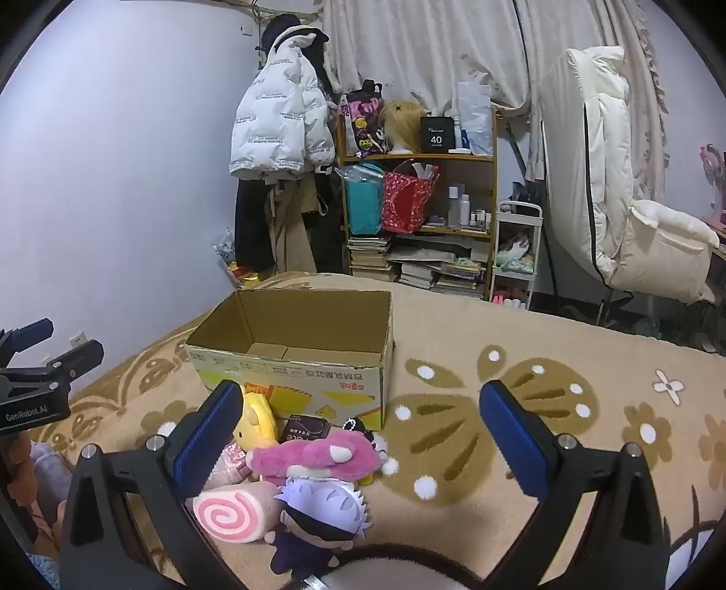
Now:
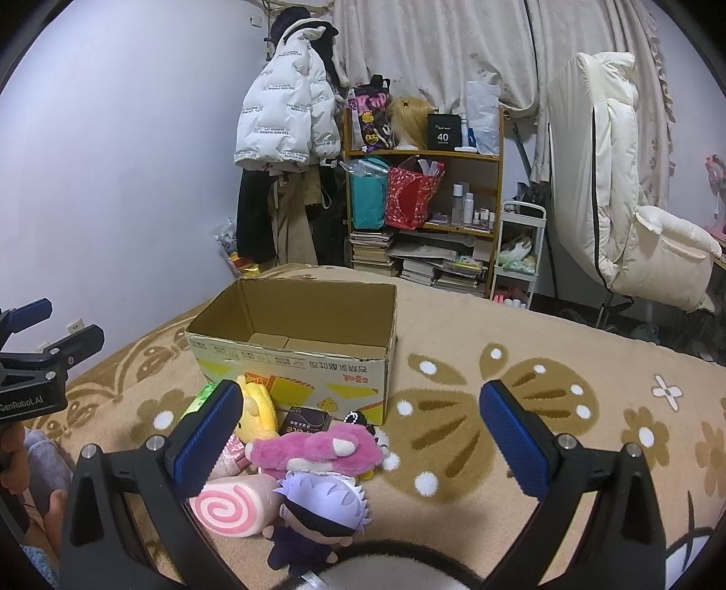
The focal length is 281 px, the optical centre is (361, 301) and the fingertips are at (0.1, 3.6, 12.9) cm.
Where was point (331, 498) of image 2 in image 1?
[330, 503]
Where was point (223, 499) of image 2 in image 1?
[225, 506]
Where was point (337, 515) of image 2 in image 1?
[337, 520]
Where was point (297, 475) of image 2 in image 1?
[297, 482]
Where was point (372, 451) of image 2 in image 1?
[369, 457]
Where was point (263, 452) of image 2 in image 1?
[264, 460]
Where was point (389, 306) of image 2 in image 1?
[384, 313]
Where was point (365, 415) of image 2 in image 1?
[363, 421]
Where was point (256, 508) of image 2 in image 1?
[258, 514]
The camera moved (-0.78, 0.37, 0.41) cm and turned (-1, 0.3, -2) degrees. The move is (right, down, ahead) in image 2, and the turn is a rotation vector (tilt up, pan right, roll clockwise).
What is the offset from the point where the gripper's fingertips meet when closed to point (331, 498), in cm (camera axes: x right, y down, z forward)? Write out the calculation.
In image 1: (330, 503)
Lens distortion: too large to triangulate
Estimated depth ≈ 18.6 cm
Right of the camera ≈ -2.4 cm
Down from the camera ≈ 16.0 cm
Offset = (right, down, depth) − fingertips = (-2.4, 16.0, 18.6) − (0.1, 3.6, 12.9) = (-2.5, 12.4, 5.7) cm
Would closing now pinch that exact spot? no
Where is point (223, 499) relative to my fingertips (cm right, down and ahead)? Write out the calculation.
In image 1: (225, 506)
Lens distortion: too large to triangulate
Estimated depth ≈ 15.2 cm
Right of the camera ≈ -10.4 cm
Down from the camera ≈ 14.9 cm
Offset = (right, down, depth) − fingertips = (-10.4, 14.9, 15.2) − (0.1, 3.6, 12.9) = (-10.5, 11.3, 2.3) cm
Would closing now pinch that exact spot? no
